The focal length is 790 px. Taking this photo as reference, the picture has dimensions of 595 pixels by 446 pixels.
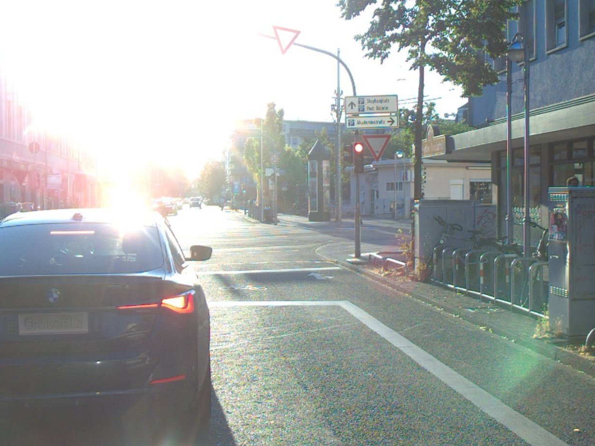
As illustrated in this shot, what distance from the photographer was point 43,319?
14.7 ft

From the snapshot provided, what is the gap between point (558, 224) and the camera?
9.02 meters

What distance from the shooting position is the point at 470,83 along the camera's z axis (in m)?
17.6

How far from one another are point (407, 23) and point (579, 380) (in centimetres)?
988

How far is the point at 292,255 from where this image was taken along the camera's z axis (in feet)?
76.7

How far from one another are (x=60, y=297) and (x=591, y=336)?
234 inches

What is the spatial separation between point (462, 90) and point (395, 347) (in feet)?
36.8

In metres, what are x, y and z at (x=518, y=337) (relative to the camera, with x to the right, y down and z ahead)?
(2.59, 1.28, 9.19)

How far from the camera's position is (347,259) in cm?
2096

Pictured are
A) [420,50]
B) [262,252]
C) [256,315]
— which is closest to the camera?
[256,315]

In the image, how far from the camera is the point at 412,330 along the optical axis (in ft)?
31.9

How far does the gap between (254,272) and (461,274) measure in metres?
4.98

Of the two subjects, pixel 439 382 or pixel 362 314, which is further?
pixel 362 314

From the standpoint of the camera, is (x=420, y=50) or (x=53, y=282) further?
(x=420, y=50)

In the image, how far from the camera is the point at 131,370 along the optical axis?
4574 millimetres

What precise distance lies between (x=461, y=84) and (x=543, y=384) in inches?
487

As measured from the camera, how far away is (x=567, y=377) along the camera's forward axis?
7.14 meters

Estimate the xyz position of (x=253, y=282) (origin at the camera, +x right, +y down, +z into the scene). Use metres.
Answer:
(-0.86, 1.11, 15.55)

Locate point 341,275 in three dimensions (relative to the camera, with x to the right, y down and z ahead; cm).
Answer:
(96, 108, 1707)

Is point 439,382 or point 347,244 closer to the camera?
point 439,382

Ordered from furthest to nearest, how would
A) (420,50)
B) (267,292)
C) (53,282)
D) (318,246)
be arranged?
(318,246) → (420,50) → (267,292) → (53,282)

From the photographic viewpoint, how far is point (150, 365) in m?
4.58

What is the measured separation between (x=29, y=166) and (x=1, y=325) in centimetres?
4603
